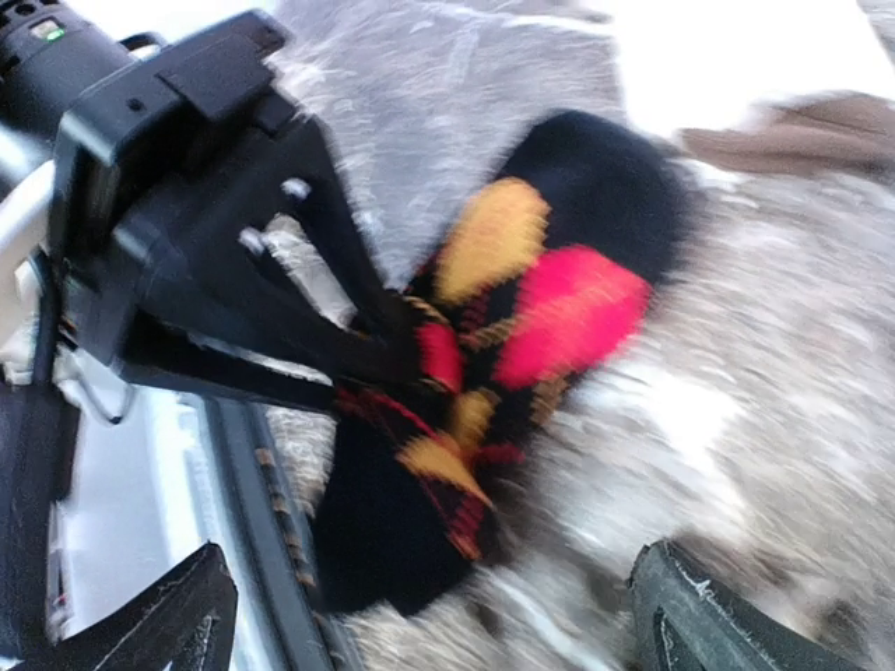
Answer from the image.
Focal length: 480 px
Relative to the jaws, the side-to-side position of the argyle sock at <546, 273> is 28 mm to the right.
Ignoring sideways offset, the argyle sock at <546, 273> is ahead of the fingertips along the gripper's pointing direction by 54 mm.
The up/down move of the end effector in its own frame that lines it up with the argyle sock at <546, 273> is 50 mm up.
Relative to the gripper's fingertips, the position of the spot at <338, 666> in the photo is lower.
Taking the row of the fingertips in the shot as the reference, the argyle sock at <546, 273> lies above it.
